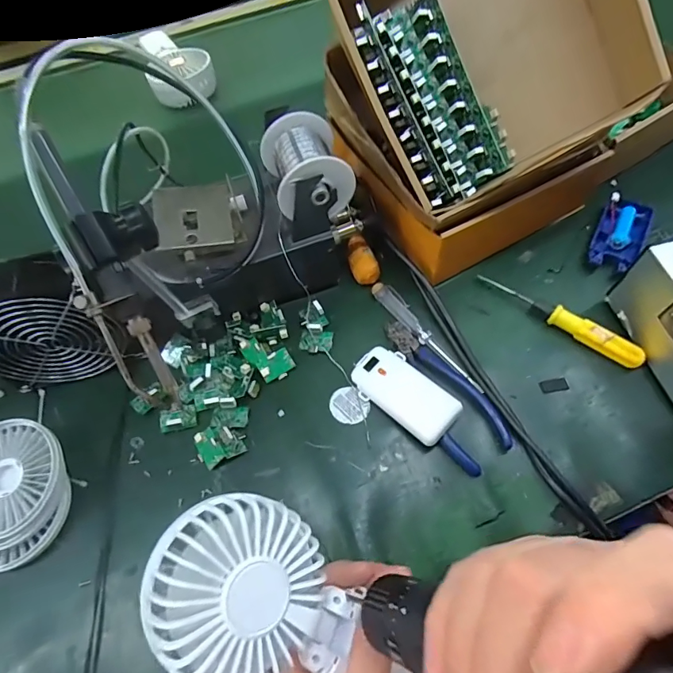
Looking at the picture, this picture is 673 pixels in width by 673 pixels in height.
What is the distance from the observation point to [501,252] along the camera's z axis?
1.549ft

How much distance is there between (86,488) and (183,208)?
25.0cm

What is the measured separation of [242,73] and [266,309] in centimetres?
54.5

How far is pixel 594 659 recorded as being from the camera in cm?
10.3

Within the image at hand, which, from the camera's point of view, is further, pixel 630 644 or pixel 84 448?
pixel 84 448

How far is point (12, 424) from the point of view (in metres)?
0.369

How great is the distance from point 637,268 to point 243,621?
38.8cm

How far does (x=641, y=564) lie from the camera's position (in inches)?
4.29

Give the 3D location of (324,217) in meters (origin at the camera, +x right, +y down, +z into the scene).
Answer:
(-0.010, -0.101, 0.390)

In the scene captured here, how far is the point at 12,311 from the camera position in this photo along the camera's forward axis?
0.353 meters

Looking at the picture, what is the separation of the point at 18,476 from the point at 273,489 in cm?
19.9

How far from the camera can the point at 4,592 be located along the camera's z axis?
13.39 inches

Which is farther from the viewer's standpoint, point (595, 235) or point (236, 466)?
point (595, 235)

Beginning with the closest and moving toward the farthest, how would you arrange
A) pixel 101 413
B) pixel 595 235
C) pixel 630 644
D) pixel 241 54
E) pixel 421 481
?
pixel 630 644, pixel 421 481, pixel 101 413, pixel 595 235, pixel 241 54

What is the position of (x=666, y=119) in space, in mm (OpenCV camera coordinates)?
(357, -235, 494)

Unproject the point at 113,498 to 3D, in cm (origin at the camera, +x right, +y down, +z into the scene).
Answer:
(-18.5, 13.4, 37.7)

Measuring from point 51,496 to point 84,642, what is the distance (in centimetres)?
10.6

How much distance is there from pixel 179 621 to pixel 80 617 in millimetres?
184

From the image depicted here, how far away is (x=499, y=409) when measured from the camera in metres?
0.383

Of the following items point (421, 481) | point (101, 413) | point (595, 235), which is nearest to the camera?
point (421, 481)

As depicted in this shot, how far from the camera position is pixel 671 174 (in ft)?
1.662

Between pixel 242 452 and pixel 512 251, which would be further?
pixel 512 251

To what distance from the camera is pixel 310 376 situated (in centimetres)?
41.3
